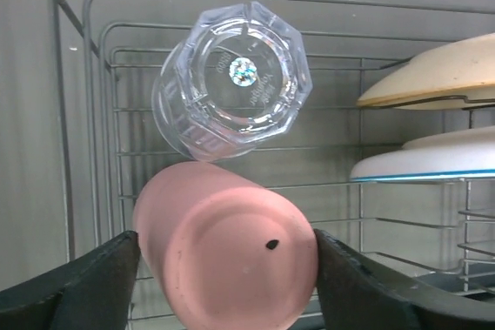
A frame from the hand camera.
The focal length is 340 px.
1. The white plate at (438, 157), relative to the gripper: left side or right side?
To grasp the white plate at (438, 157), the jaws have to slide right.
2. Which way must you shift to be aligned with the dish rack at (426, 228): left or right?
To line up with the dish rack at (426, 228), the gripper must shift right.
3. For alignment with the tan plate at (458, 68), is a left correction of the hand required? (yes/no)
no
